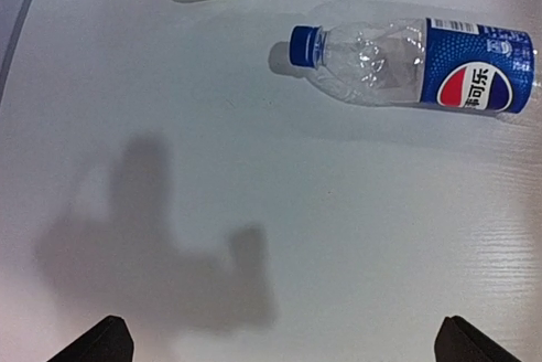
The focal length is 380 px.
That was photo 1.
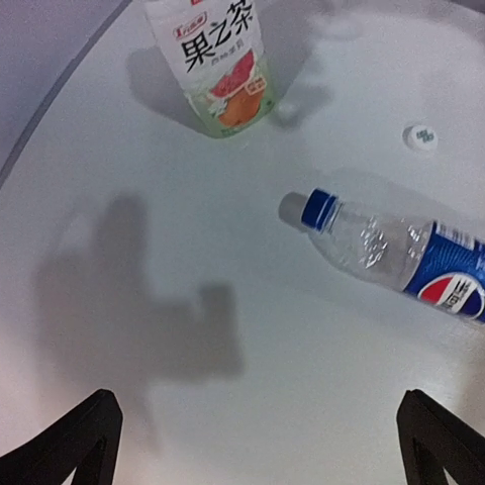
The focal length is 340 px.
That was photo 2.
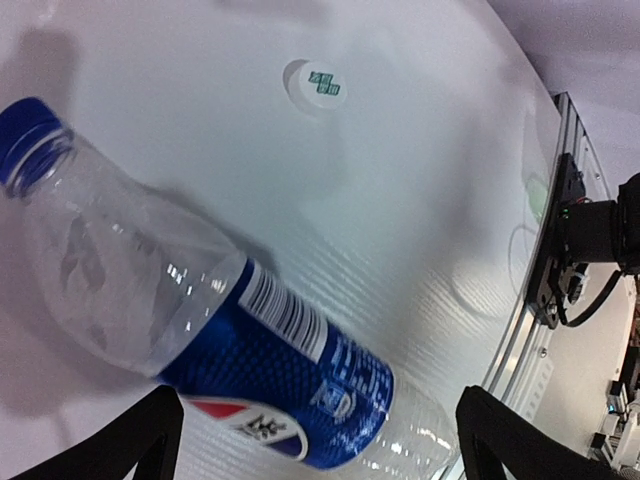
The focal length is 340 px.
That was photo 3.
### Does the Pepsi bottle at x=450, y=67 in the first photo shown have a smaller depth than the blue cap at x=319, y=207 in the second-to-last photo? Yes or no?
Yes.

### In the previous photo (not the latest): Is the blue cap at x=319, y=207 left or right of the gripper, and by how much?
4.6 centimetres to the right.

